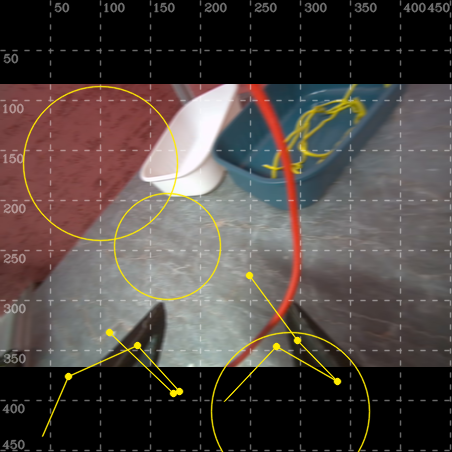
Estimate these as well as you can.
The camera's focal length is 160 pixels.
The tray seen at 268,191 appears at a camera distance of 169 mm.
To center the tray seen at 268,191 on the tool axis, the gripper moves 51 mm to the right and 38 mm up.
